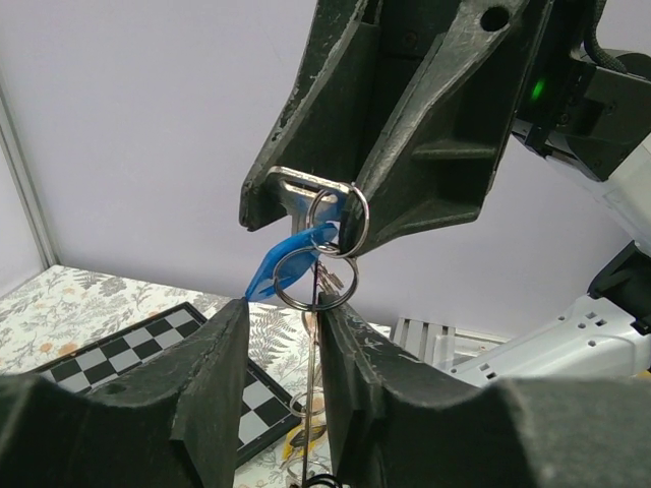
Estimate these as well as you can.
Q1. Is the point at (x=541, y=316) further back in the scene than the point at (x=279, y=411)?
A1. Yep

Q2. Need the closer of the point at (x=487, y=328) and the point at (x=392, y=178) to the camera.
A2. point at (x=392, y=178)

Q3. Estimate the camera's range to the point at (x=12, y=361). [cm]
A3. 62.9

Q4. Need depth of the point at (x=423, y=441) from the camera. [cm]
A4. 4.9

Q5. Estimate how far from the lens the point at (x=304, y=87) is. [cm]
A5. 13.3

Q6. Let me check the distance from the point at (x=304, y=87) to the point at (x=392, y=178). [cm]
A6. 4.1

